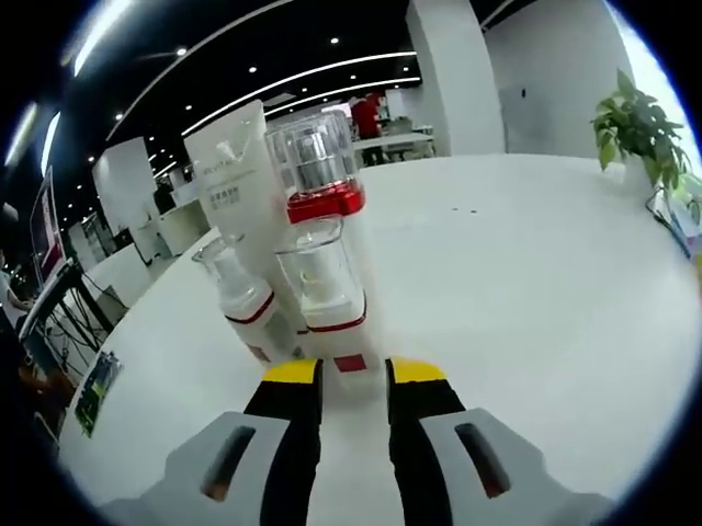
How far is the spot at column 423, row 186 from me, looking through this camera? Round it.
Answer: 0.53 metres
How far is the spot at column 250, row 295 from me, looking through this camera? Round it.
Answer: 0.12 metres
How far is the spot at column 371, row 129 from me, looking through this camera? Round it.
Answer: 3.55 metres
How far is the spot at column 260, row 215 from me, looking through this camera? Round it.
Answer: 0.12 metres
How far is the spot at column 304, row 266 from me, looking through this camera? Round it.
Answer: 0.09 metres
